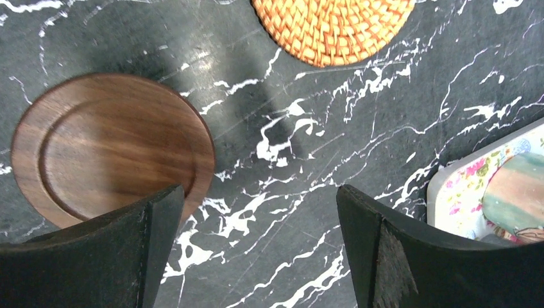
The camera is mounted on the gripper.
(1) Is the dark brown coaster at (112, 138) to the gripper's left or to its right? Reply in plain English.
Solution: The dark brown coaster at (112, 138) is positioned to the gripper's left.
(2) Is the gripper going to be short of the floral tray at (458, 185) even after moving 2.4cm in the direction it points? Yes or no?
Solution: yes
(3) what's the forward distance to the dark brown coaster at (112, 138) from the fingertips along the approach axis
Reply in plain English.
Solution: The approach-axis offset between the TCP and the dark brown coaster at (112, 138) is 1.1cm.
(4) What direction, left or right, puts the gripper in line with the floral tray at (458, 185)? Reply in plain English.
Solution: The floral tray at (458, 185) lies to the gripper's right.
